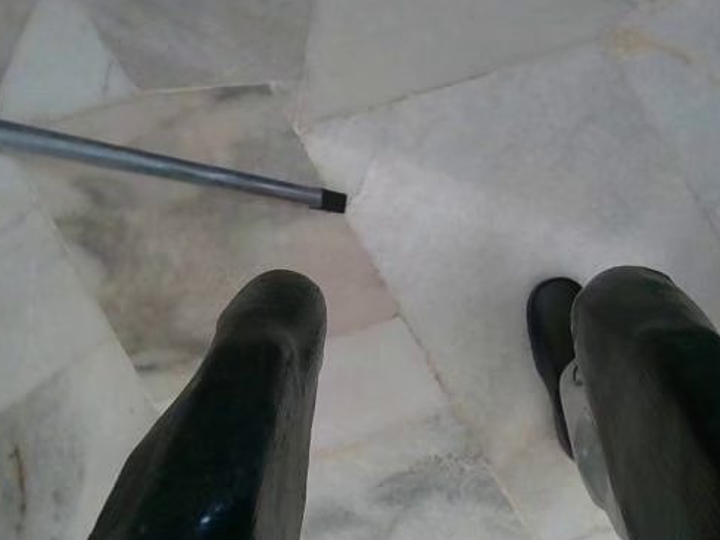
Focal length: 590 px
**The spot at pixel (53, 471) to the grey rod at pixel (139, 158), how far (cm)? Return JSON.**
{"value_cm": 37.4}

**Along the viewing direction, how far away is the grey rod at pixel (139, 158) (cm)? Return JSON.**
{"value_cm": 65.1}

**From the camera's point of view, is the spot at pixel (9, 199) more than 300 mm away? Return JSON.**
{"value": true}

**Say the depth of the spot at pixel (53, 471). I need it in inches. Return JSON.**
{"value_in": 27.4}

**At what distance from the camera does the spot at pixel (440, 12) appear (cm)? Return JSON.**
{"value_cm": 59.0}

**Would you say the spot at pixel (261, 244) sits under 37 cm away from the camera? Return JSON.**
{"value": false}

